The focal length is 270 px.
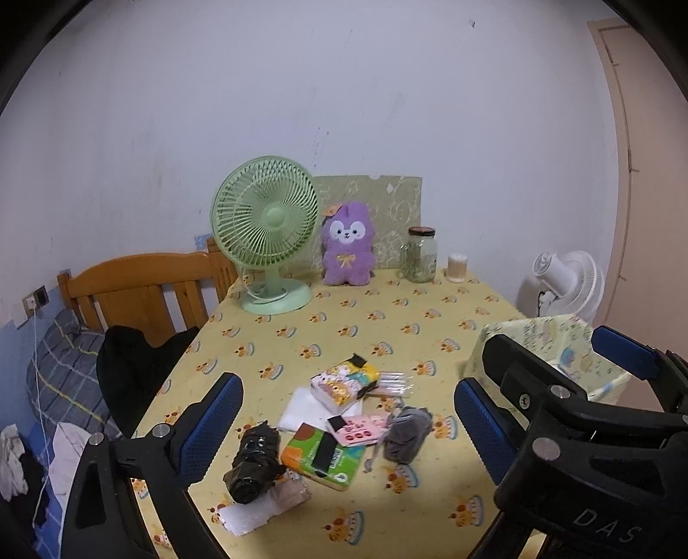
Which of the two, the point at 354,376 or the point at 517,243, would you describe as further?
the point at 517,243

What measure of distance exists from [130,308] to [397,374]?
962 mm

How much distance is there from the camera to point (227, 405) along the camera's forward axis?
0.097 m

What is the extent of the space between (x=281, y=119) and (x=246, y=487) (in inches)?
30.51

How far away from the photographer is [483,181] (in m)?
0.686

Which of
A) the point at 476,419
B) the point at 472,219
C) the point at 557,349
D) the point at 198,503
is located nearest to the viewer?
the point at 476,419

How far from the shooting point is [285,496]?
0.626 feet

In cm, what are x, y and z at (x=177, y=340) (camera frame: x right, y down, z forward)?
(-59.7, 13.9, 78.8)

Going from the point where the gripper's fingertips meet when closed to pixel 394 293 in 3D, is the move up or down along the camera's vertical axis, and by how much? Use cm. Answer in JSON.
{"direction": "up", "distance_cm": 5.2}

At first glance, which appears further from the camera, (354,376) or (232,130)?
(232,130)

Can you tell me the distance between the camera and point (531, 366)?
75mm

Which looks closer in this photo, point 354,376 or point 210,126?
point 354,376

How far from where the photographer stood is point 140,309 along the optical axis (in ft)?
2.455

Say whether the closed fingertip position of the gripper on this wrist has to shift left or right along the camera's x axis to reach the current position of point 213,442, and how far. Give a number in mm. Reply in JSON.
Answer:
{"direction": "left", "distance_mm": 50}

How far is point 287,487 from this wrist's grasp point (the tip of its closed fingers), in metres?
0.169

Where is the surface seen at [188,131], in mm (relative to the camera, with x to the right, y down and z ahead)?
(-463, -494, 554)

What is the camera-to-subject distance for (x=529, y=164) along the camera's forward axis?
65.6 cm

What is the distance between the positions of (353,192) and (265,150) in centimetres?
27.6

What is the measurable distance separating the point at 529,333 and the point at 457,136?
626 millimetres

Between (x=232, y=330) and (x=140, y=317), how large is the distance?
589 millimetres

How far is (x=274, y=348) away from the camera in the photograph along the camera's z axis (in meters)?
0.441

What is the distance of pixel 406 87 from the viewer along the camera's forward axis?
1.827ft

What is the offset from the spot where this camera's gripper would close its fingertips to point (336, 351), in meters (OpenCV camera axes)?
(-0.018, 0.048, 0.302)

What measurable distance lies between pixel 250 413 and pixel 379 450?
17.0 cm

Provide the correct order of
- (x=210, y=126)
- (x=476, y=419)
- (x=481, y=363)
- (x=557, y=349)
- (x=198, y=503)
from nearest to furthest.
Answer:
1. (x=476, y=419)
2. (x=198, y=503)
3. (x=481, y=363)
4. (x=557, y=349)
5. (x=210, y=126)

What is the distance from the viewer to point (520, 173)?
2.200ft

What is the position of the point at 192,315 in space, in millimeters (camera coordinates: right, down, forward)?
(-519, 50, 781)
